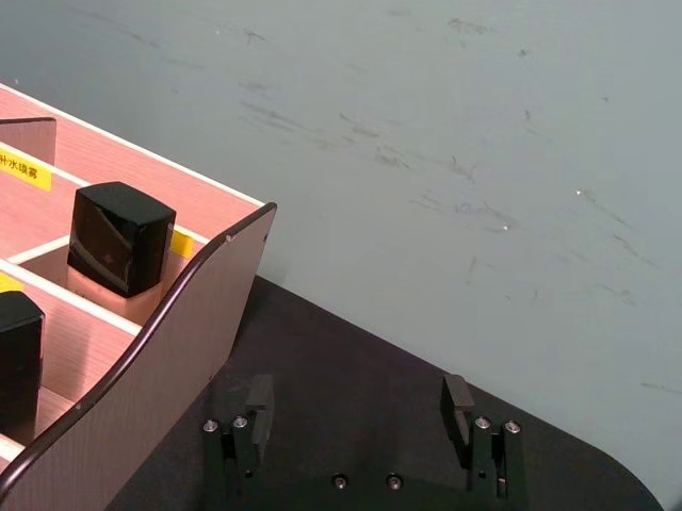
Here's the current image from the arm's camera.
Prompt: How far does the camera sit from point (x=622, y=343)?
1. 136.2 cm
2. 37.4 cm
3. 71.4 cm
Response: 2.

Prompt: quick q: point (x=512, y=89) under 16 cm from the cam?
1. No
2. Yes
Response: 1.

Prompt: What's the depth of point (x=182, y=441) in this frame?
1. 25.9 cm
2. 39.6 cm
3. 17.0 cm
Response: 1.

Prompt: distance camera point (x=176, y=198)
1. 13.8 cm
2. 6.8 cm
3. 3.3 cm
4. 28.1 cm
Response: 4.

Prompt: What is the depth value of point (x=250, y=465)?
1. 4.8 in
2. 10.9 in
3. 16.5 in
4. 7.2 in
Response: 1.

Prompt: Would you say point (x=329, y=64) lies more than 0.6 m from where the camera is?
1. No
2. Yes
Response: 1.

